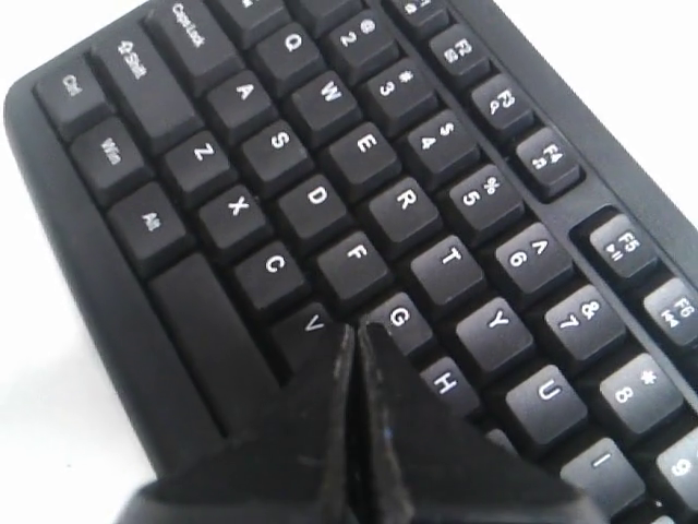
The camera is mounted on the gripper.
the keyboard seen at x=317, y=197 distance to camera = 14.0cm.
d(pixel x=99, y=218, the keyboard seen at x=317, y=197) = 6.0cm.
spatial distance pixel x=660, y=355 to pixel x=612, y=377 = 1.3cm.
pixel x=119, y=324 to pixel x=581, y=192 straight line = 12.4cm.
